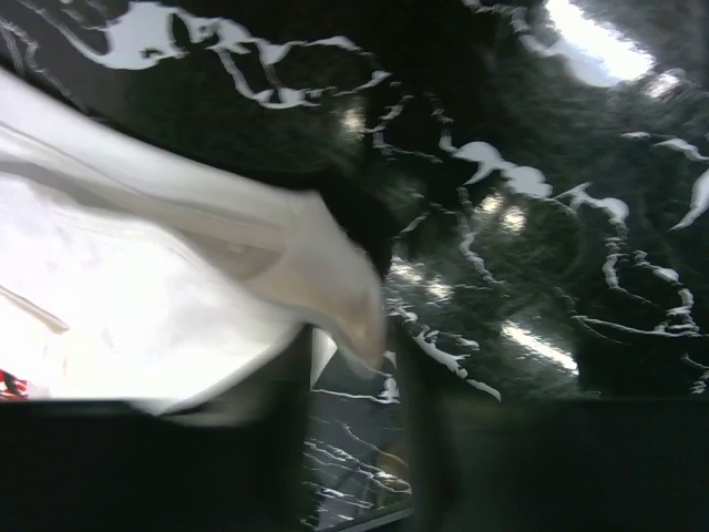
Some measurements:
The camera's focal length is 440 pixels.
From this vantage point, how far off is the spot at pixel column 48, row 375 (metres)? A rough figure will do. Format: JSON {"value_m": 0.25}
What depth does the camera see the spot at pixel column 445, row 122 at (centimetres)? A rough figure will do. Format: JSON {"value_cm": 12}
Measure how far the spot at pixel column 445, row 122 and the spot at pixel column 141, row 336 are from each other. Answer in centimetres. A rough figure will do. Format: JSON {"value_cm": 17}
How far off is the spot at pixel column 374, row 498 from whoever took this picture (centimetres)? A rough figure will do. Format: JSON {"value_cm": 32}
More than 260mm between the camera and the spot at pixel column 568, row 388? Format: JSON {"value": false}
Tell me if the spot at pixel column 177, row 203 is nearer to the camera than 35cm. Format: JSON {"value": true}
